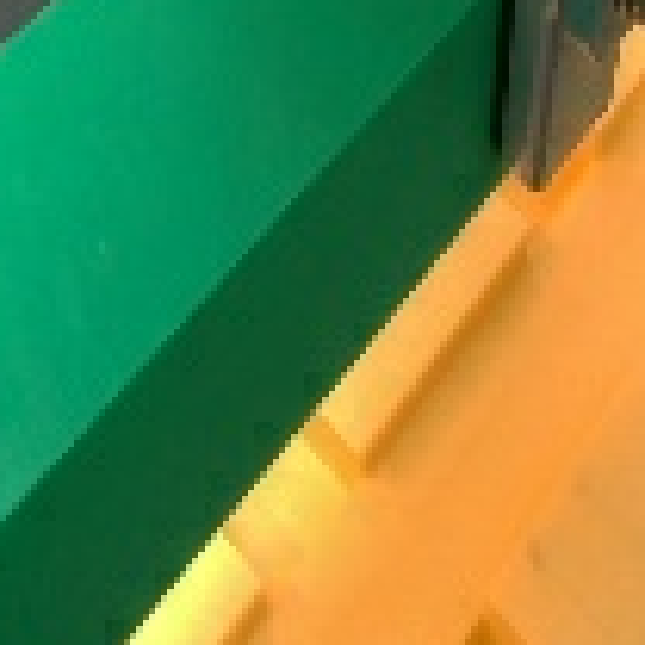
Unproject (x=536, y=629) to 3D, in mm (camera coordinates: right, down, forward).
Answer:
(49, 52, 222)

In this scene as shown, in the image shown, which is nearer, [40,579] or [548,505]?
[40,579]

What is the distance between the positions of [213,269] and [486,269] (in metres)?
0.171

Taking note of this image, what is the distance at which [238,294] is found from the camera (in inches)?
3.95

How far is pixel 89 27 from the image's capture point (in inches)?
4.34

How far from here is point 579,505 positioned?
23.2cm

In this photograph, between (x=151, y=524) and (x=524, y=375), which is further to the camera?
(x=524, y=375)

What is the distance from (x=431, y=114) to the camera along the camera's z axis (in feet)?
0.371

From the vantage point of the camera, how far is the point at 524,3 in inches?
4.34

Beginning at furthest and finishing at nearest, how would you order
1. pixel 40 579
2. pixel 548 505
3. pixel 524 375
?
pixel 524 375 → pixel 548 505 → pixel 40 579

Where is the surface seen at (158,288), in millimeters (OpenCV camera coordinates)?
(-16, -3, 97)

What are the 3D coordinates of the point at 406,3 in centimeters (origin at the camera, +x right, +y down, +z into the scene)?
(1.0, -2.8, 11.0)

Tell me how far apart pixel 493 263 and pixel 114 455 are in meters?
0.177

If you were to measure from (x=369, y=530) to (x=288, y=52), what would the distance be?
15.2 centimetres

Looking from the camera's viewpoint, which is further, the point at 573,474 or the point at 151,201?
the point at 573,474

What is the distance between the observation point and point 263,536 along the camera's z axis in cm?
24.8

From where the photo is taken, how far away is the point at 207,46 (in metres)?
0.109

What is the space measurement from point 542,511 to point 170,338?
0.514 ft

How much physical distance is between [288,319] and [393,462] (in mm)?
146

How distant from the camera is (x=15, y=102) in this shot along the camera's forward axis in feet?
0.349

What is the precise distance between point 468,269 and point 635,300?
0.048 m

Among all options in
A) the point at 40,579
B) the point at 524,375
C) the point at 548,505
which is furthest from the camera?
the point at 524,375

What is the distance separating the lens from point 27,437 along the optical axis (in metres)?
0.092
